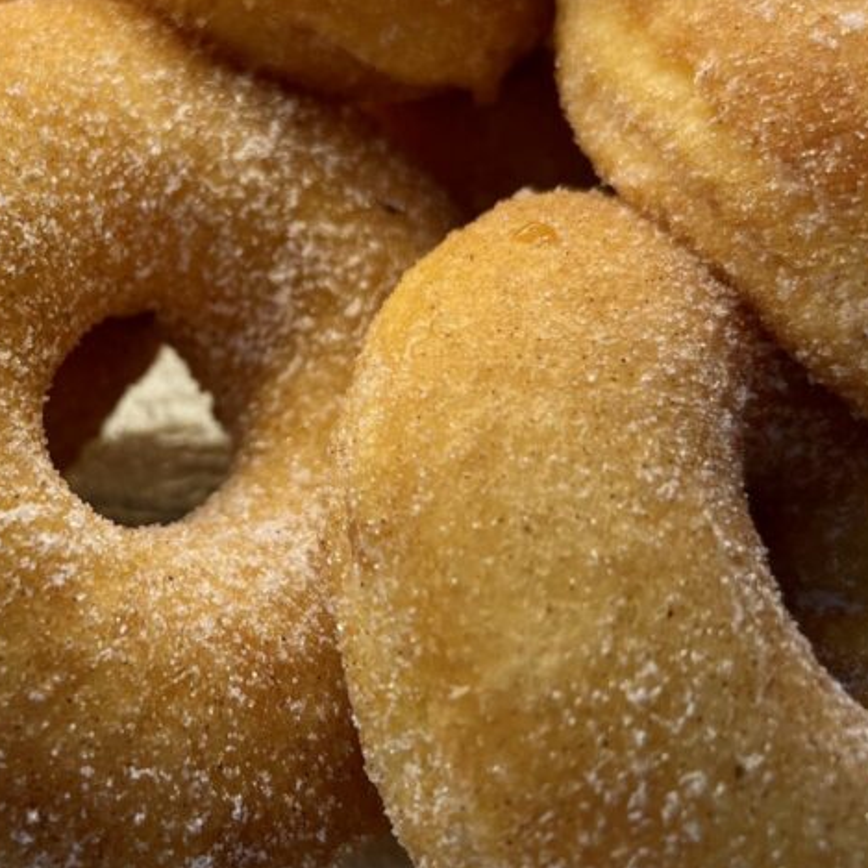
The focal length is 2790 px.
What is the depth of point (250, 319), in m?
0.275
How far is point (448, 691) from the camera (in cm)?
23.0
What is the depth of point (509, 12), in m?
0.274
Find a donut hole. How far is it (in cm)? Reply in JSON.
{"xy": [145, 430], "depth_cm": 31.7}
